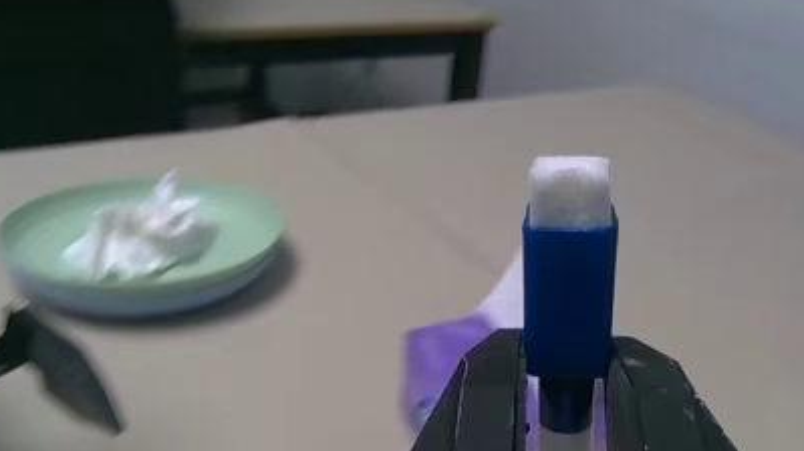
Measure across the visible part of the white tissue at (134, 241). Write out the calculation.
True size ~ 9.1 cm
Edge pixels: (80, 270), (196, 209)
Size in pixels = sqrt((196 - 80)**2 + (270 - 209)**2) = 131 px
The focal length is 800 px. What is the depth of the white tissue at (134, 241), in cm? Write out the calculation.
Distance = focal length * true size / size in pixels = 800 * 9.1 / 131 = 55.6 cm
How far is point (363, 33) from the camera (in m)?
1.419
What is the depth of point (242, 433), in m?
0.446
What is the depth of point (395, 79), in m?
2.505
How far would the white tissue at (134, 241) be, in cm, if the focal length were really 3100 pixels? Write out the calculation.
Distance = focal length * true size / size in pixels = 3100 * 9.1 / 131 = 215.3 cm
